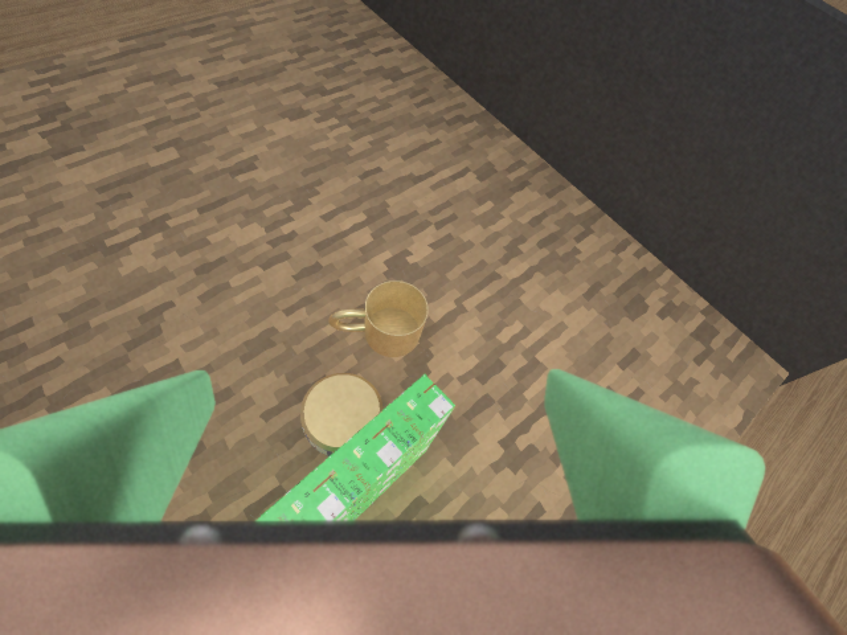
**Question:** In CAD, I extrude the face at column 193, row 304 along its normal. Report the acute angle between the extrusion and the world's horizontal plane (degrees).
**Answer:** About 90 deg.

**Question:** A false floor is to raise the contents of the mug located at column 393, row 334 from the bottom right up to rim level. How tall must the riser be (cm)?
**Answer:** About 5.8 cm.

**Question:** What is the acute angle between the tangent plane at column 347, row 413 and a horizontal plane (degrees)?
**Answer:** About 0 deg.

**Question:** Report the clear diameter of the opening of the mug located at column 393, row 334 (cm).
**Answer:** About 6.8 cm.

